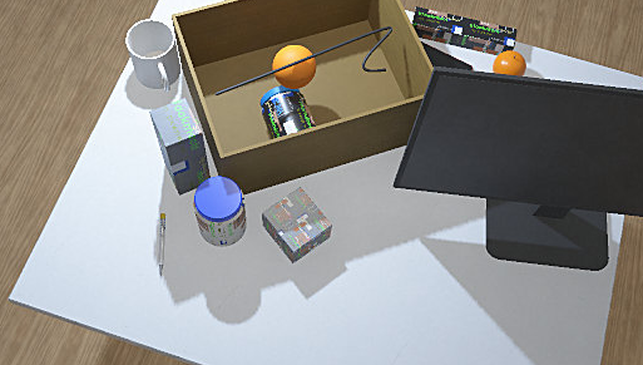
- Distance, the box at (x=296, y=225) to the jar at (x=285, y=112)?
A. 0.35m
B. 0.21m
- B.
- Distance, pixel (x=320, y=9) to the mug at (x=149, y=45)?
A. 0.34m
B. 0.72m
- A.
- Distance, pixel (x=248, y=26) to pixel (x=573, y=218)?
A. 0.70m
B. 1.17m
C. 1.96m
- A.
